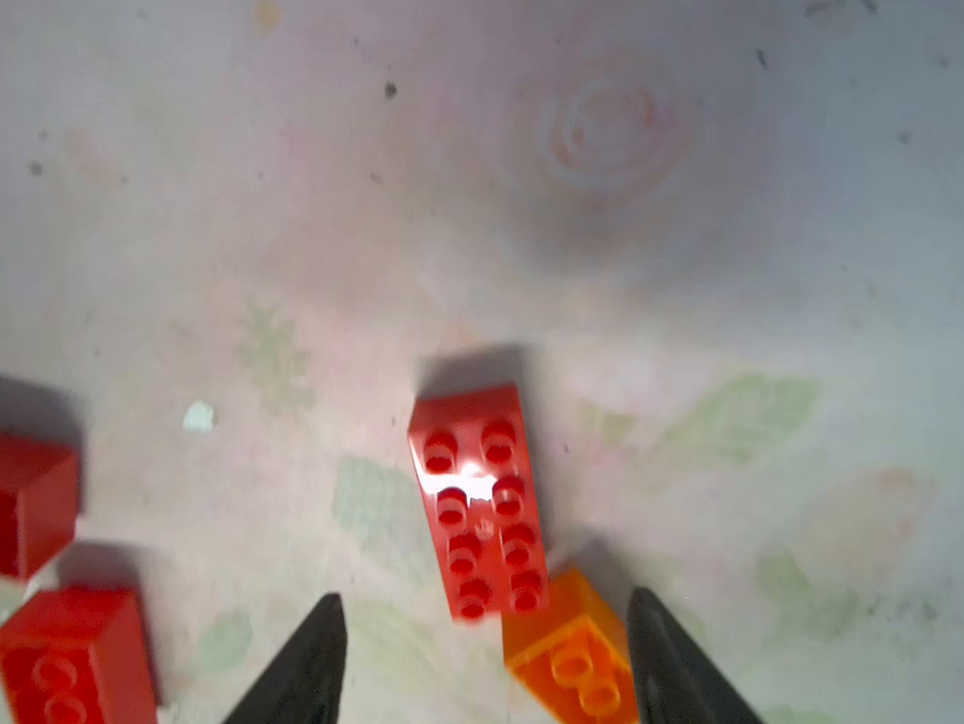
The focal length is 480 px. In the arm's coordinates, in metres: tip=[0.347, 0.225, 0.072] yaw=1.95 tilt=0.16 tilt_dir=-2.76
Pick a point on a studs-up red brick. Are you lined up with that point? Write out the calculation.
Studs-up red brick: at (465, 434)
Spot straight below the gripper: (477, 496)
Gap right in the image: about -0.003 m
Gap up in the image: about 0.016 m
Image right, in the arm's axes = (cos(yaw), sin(yaw)) = (cos(1.95), sin(1.95)) = (-0.370, 0.929)
Image up, in the arm's axes = (-sin(yaw), cos(yaw)) = (-0.929, -0.370)
Move = gap right * image right + gap up * image up = -0.003 * (-0.370, 0.929) + 0.016 * (-0.929, -0.370) = (-0.014, -0.009) m
Goal = tip + move = (0.347, 0.225) + (-0.014, -0.009) = (0.333, 0.216) m
Length of the move = sqrt((-0.014)^2 + (-0.009)^2) = 0.017 m
Lined up (within 0.02 m)? 0.017 < 0.02, so yes
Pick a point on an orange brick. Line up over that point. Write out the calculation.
Orange brick: at (563, 643)
Spot straight below the gripper: (477, 496)
Gap right in the image: about 0.028 m
Gap up in the image: about -0.053 m
Image right, in the arm's axes = (cos(yaw), sin(yaw)) = (cos(1.95), sin(1.95)) = (-0.370, 0.929)
Image up, in the arm's axes = (-sin(yaw), cos(yaw)) = (-0.929, -0.370)
Move = gap right * image right + gap up * image up = 0.028 * (-0.370, 0.929) + (-0.053) * (-0.929, -0.370) = (0.039, 0.046) m
Goal = tip + move = (0.347, 0.225) + (0.039, 0.046) = (0.386, 0.271) m
Length of the move = sqrt(0.039^2 + 0.046^2) = 0.060 m
Lined up already (within 0.02 m)? 0.060 >= 0.02, so no
